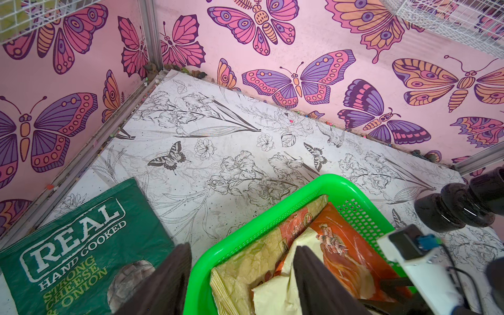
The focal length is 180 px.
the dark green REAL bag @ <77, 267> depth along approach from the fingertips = 102 mm
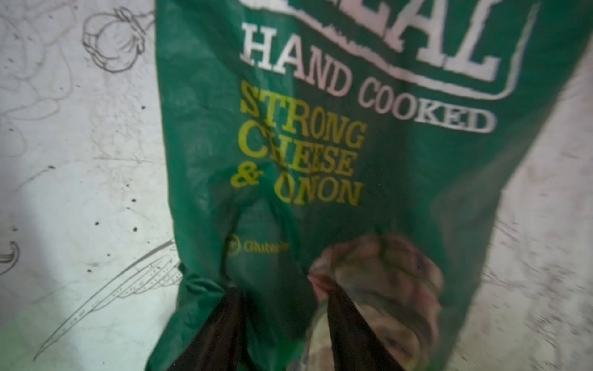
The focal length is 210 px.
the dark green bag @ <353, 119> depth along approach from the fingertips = 32 mm
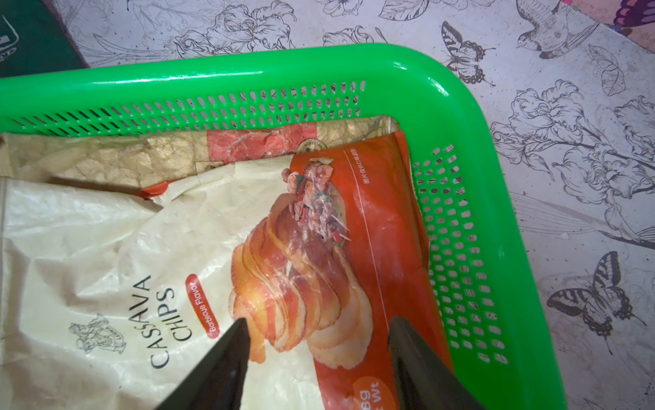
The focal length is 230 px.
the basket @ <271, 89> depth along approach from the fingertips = 113 mm
